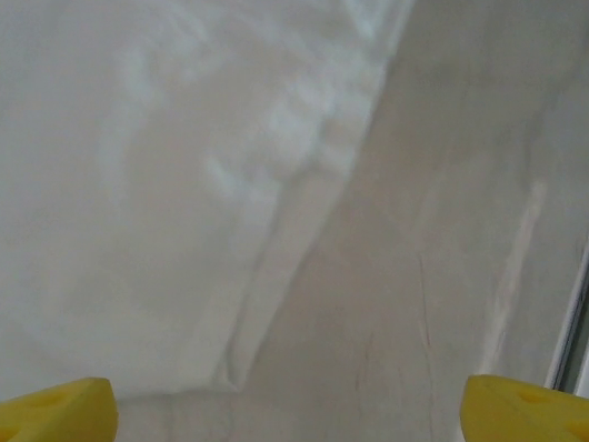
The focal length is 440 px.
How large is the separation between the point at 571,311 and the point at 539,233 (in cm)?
4.5

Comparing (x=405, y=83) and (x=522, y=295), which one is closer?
(x=522, y=295)

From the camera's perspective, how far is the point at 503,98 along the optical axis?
26.7 centimetres

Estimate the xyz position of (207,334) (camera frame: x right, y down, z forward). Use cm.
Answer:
(-5.0, 6.5, 24.6)

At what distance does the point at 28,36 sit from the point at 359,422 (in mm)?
327

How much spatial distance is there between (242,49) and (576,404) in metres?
0.266

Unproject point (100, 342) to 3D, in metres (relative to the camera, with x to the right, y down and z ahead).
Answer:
(-0.113, 0.071, 0.248)

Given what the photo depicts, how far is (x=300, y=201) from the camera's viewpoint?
0.260m

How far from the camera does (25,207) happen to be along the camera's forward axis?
269 mm

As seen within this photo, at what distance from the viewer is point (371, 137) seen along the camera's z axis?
266 mm

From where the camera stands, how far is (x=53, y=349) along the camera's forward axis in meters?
0.249

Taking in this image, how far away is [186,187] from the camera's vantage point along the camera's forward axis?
0.872 feet

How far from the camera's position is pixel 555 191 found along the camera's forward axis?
253 mm

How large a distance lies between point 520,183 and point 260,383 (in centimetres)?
18.8

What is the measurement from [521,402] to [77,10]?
0.341 m

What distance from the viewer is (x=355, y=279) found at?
24.8 cm

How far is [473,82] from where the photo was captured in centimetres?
27.0

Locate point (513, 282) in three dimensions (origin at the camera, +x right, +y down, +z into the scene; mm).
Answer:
(122, 34, 243)

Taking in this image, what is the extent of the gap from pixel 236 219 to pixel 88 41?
0.532 ft

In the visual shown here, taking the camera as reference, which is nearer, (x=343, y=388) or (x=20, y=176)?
(x=343, y=388)

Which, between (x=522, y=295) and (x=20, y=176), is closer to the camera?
(x=522, y=295)
